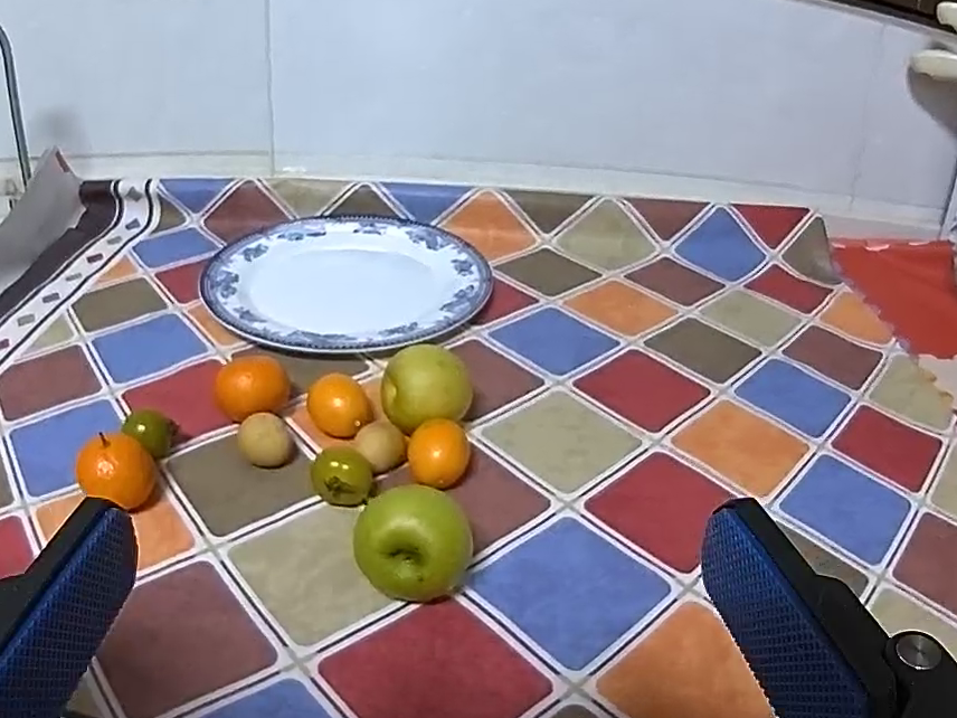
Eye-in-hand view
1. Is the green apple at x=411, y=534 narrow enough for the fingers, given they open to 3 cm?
nope
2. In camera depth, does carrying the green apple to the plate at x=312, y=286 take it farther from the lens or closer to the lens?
farther
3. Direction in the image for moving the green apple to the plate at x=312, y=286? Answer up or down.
up
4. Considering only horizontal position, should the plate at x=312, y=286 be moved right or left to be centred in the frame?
right
